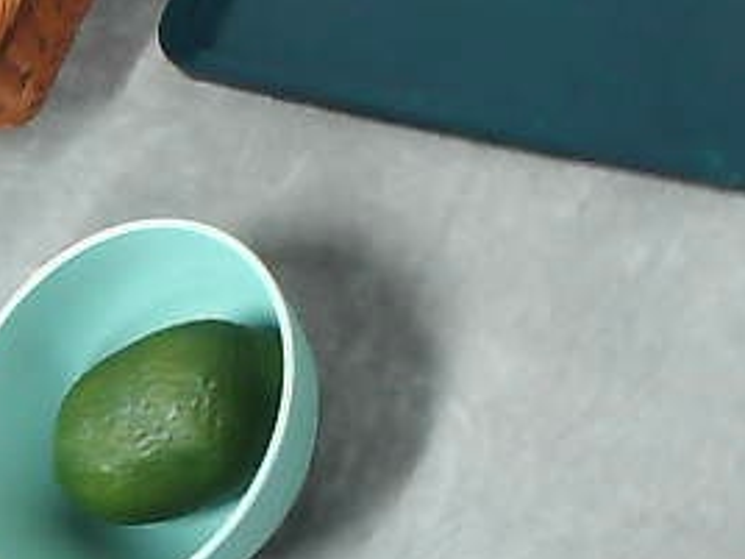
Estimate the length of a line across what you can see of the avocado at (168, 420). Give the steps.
Actual size: about 5.7 cm
Opposite edges: (168, 329), (168, 518)
Apparent size = 518 - 329 = 189 px
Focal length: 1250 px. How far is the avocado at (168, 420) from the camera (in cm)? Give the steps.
Distance = focal length * actual size / apparent size = 1250 * 5.7 / 189 = 37.7 cm
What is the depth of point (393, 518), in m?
0.380
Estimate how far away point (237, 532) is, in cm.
34.6
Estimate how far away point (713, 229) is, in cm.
37.8
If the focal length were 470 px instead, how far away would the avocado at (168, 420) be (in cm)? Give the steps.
Distance = focal length * actual size / apparent size = 470 * 5.7 / 189 = 14.2 cm
